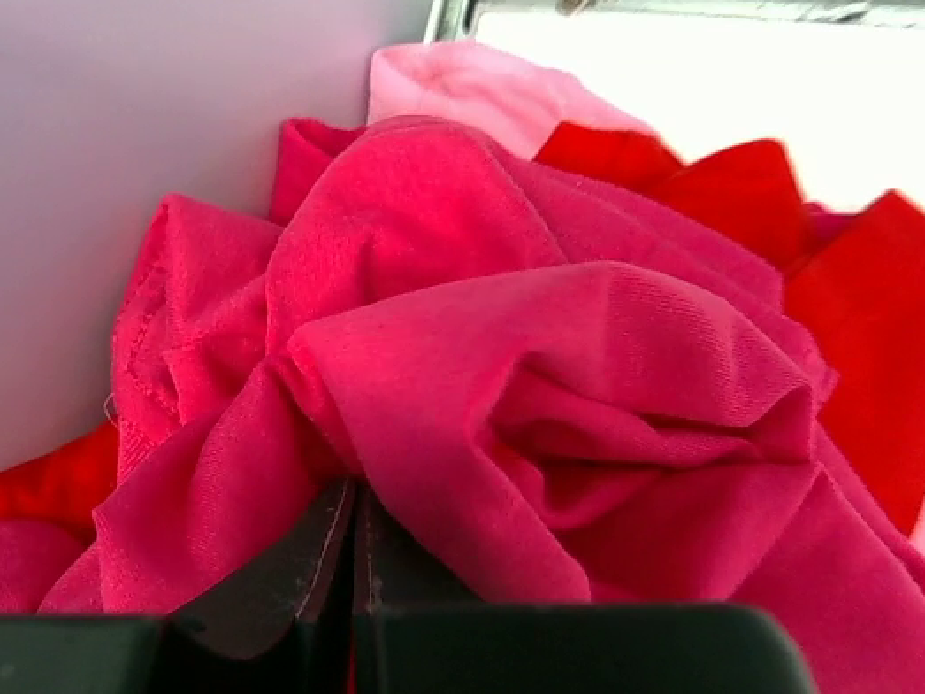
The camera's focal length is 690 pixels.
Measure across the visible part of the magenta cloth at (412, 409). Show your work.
Actual size ≈ 17.3 cm
Opposite edges: (115, 333), (903, 536)
Apparent size = √((903 - 115)² + (536 - 333)²) = 814 px
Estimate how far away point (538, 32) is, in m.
0.23
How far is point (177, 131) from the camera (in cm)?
15.5
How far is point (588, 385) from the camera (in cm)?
11.6
